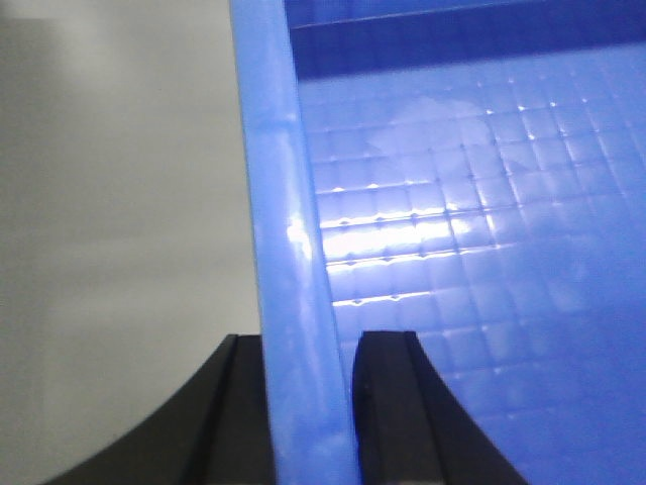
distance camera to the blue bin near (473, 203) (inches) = 11.1
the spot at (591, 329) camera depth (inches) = 10.2
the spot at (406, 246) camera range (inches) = 10.6
